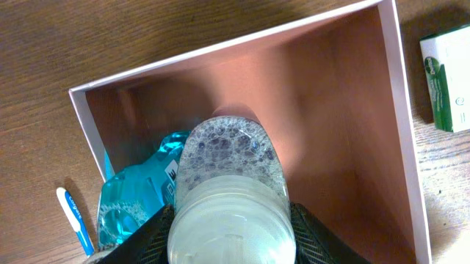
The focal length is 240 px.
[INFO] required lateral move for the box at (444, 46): Right
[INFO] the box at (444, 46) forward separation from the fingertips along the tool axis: 13.7 centimetres
